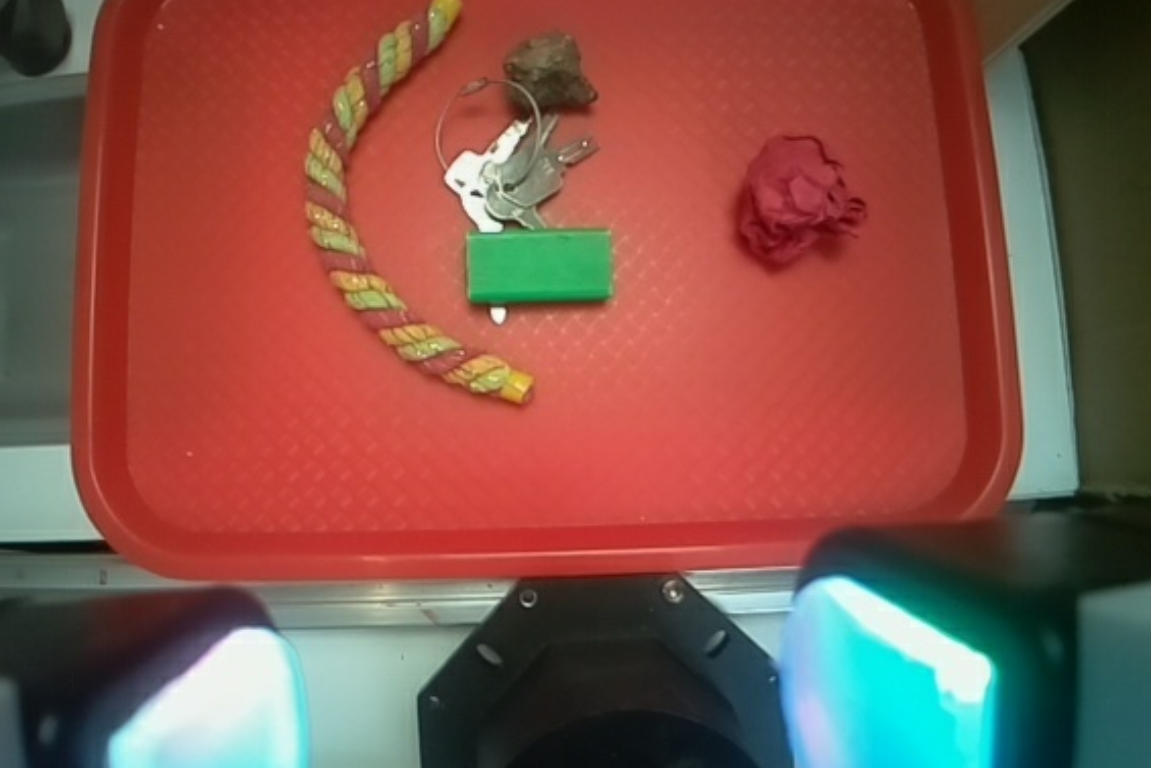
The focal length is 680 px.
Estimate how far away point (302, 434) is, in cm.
29.6
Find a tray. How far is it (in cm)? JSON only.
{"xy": [544, 526], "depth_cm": 29.5}
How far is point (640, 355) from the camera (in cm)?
30.0
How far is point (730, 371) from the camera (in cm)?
30.0
